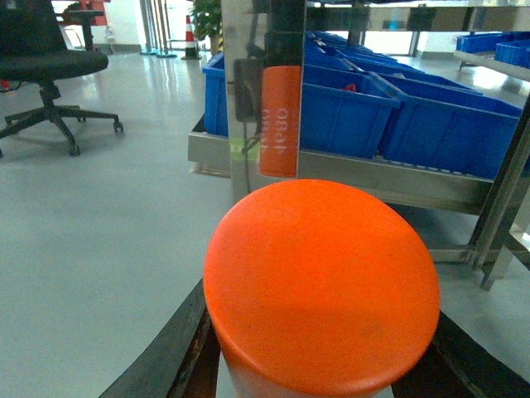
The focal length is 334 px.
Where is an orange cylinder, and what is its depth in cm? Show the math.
Location: (322, 286)
Opposite edges: (204, 288), (439, 288)
Span in pixels = 439 - 204 = 235 px
Real span ≈ 4.7 cm
Depth = focal length * real span / span in pixels = 334 * 4.7 / 235 = 6.7 cm
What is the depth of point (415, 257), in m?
0.066
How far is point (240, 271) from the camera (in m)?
0.066
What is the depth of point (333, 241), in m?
0.067
